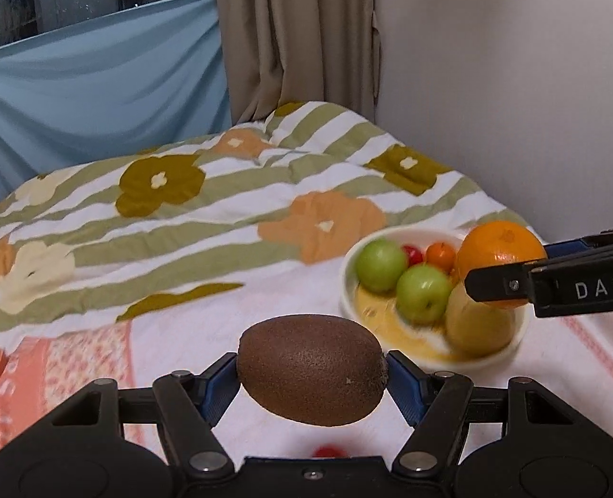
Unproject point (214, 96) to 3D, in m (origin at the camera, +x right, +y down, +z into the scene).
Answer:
(-0.383, -0.643, 1.363)

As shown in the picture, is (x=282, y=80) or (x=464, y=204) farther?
(x=282, y=80)

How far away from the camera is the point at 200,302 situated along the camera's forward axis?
36.9cm

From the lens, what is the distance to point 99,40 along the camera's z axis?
3.288ft

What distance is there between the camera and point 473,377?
280 millimetres

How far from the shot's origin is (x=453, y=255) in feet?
1.204

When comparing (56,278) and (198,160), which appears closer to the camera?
(56,278)

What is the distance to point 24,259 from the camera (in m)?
0.687

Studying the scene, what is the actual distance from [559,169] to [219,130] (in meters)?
1.292

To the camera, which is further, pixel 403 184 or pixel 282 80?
pixel 282 80

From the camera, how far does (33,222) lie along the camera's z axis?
2.628 ft

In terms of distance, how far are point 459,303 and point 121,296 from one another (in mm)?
614

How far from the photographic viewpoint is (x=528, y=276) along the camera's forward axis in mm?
118

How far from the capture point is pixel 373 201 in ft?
2.684

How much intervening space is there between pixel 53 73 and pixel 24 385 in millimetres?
1272

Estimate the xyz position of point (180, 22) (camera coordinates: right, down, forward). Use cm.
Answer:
(-48.5, -89.0, 111.4)

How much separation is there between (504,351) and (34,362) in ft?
1.544

